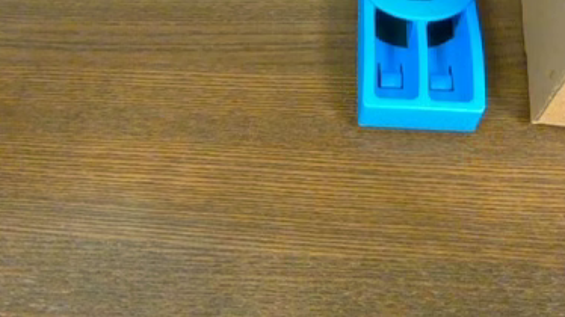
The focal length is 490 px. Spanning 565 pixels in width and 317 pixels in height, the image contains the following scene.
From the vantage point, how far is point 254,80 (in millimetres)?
249

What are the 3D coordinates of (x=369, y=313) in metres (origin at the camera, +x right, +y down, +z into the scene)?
(0.033, 0.060, 0.186)

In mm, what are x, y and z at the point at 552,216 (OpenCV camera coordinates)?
(112, 25, 206)

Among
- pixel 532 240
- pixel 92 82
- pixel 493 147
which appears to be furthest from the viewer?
pixel 92 82

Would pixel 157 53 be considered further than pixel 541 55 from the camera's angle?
Yes

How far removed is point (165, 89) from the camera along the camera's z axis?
0.248m

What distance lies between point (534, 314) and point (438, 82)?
0.106 metres

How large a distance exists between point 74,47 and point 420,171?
0.626 feet

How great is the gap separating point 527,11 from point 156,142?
0.200 m

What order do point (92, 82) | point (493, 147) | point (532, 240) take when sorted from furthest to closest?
point (92, 82)
point (493, 147)
point (532, 240)

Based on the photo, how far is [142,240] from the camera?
20.3cm

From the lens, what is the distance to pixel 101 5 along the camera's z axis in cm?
28.3

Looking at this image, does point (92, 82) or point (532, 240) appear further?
point (92, 82)

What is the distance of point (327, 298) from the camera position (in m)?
0.189

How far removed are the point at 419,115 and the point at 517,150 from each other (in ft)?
0.160

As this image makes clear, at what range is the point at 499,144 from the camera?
0.742ft

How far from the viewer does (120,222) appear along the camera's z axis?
20.8 centimetres

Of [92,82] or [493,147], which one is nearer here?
[493,147]

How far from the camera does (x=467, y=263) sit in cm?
19.6

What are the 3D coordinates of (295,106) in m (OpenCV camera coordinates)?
(0.006, -0.025, 0.241)

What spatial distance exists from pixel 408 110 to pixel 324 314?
0.094 metres

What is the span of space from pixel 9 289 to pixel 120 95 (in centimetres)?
10.5

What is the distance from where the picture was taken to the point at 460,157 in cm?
22.3
